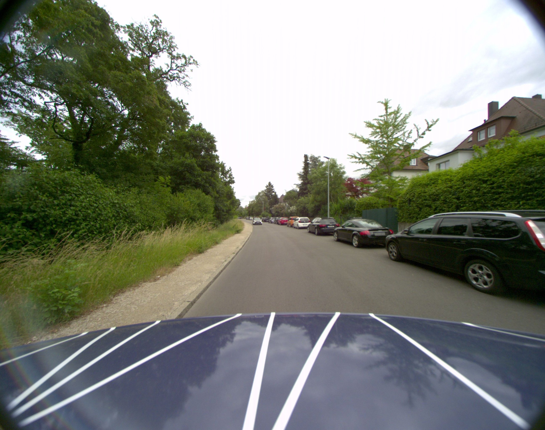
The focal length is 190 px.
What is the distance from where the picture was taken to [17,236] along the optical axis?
147 inches

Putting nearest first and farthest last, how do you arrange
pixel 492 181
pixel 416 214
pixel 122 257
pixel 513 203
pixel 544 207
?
pixel 122 257 < pixel 544 207 < pixel 513 203 < pixel 492 181 < pixel 416 214

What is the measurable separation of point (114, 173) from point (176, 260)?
6.98 metres

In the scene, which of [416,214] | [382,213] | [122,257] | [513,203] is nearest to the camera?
[122,257]

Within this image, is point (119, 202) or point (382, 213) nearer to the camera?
point (119, 202)

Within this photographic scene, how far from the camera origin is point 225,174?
45146mm

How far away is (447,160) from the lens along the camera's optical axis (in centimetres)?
2205

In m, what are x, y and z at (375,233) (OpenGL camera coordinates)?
(4.49, -0.71, -8.44)

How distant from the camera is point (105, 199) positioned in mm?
5415

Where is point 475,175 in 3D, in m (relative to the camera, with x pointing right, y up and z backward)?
(7.43, 1.53, -7.03)

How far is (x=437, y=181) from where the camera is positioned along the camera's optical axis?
29.2 feet

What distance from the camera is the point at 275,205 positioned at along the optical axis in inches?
2271

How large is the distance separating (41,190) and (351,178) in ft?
102

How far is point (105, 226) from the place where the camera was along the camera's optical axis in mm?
5312

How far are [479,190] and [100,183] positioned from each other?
15.9m

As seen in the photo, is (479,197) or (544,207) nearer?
(544,207)

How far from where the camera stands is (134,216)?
20.6 feet

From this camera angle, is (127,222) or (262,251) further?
(262,251)

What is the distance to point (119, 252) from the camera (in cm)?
532

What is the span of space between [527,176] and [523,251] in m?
4.57

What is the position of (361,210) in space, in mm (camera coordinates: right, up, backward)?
(7580, 559, -16518)

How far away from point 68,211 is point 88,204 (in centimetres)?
53

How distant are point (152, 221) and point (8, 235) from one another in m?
3.97
